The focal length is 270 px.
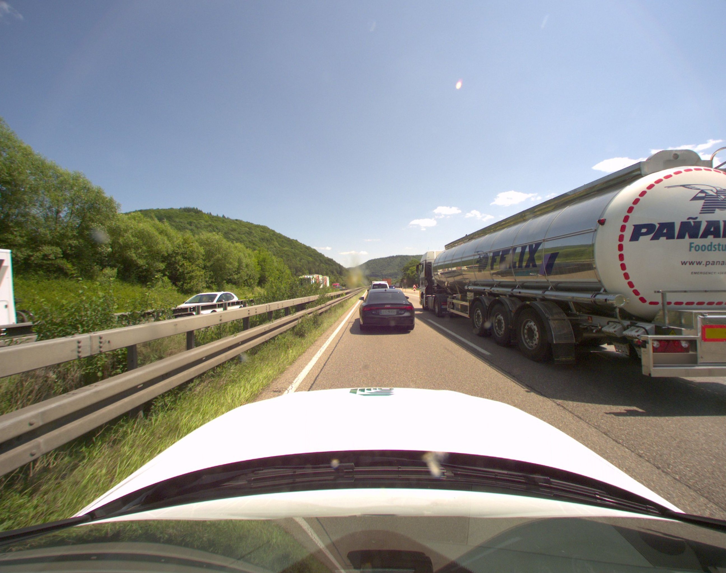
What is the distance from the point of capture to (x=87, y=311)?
129 inches

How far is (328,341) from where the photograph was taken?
7.40 meters

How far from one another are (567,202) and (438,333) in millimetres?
4558

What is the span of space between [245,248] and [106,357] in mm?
61422

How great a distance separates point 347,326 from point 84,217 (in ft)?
92.4

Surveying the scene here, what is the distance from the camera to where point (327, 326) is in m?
9.64

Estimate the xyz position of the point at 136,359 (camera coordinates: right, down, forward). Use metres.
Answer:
(-2.56, 0.82, 3.00)

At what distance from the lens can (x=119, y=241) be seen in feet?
90.4

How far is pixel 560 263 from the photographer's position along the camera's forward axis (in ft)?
15.6

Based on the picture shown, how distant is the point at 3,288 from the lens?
7961 millimetres

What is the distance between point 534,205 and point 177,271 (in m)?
42.4

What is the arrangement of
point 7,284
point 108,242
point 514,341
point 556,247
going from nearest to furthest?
1. point 556,247
2. point 514,341
3. point 7,284
4. point 108,242

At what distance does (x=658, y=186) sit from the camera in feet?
11.3

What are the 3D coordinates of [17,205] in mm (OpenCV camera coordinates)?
(-24174, -5401, 18751)

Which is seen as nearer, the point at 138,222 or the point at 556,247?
the point at 556,247

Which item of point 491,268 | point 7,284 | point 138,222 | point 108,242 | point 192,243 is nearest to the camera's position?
point 491,268

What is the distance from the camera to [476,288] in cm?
887

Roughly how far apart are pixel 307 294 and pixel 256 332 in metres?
6.03

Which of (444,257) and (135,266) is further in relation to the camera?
(135,266)

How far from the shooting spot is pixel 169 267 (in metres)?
36.7

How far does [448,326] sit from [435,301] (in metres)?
3.89

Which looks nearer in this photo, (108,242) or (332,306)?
(332,306)

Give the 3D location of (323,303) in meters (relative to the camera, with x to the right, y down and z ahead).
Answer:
(-1.99, 0.83, 12.09)
